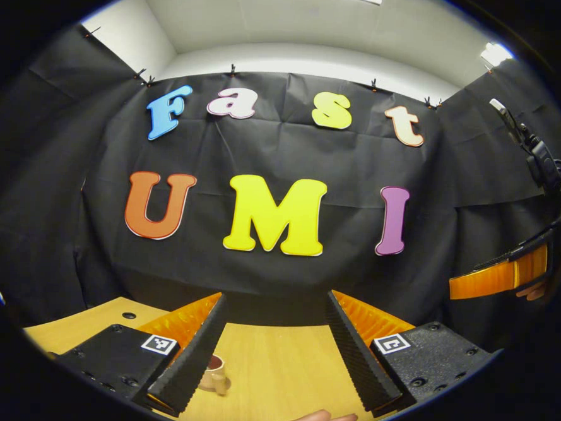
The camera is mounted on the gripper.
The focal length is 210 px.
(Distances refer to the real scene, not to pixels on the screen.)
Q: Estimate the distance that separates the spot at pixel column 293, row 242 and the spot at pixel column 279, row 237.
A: It's about 0.051 m.
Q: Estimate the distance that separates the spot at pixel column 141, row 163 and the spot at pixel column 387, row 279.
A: It's about 1.124 m.
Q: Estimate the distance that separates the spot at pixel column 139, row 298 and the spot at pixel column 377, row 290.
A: It's about 0.933 m.
